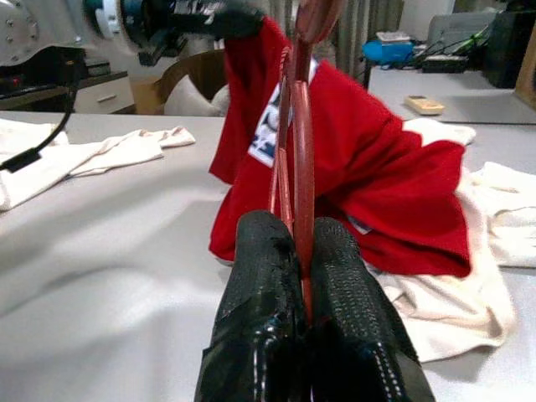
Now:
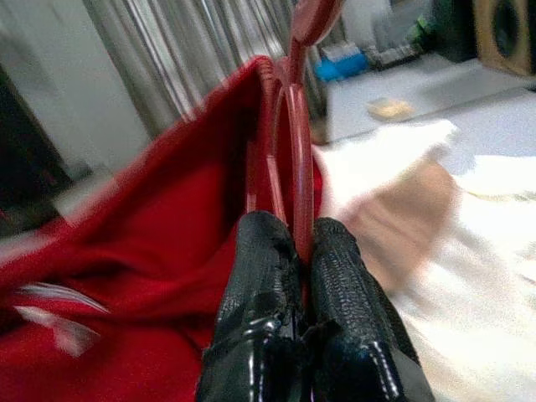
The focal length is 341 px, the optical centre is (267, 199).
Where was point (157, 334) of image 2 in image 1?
hidden
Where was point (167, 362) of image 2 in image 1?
hidden
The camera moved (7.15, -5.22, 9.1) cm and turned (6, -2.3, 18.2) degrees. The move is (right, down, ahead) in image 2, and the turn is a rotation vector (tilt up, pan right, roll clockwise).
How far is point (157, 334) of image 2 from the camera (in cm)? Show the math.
Same point in image 1: hidden, so can't triangulate
Depth ~ 24.0 cm
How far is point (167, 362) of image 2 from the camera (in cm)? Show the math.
Same point in image 1: hidden, so can't triangulate
Depth ~ 23.3 cm
